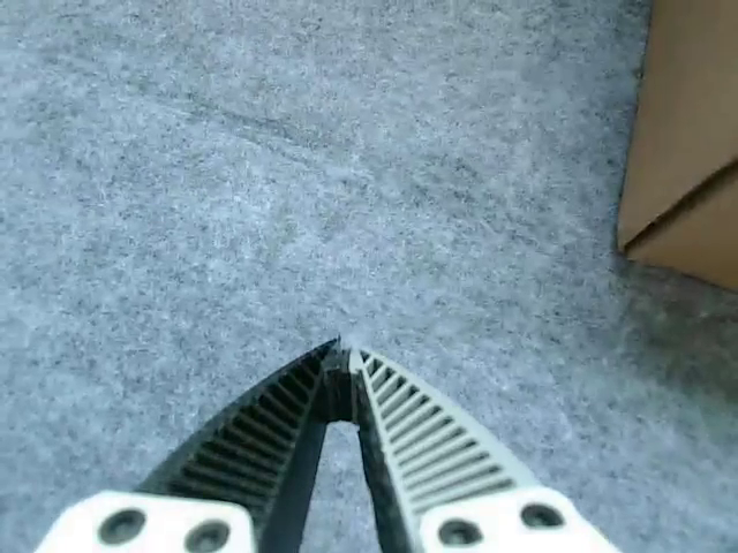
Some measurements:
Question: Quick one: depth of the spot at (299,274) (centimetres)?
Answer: 15.8 cm.

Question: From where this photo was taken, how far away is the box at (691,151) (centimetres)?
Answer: 13.3 cm.

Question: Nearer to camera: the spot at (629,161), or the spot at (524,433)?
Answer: The spot at (524,433).

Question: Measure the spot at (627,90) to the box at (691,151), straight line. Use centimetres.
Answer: 6.6 cm.

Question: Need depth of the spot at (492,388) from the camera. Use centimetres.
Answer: 14.9 cm.

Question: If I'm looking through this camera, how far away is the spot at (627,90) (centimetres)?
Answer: 18.7 cm.

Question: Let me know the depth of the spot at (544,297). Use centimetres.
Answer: 15.8 cm.

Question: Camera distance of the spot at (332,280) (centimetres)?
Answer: 15.8 cm.

